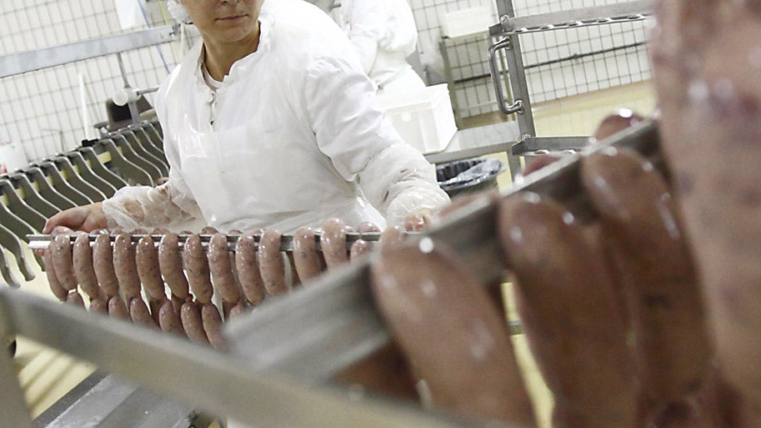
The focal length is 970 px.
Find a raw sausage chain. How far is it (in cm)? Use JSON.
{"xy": [191, 272], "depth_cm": 156.1}
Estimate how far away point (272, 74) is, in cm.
180.4
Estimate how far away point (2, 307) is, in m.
0.845
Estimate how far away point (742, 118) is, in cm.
62.8
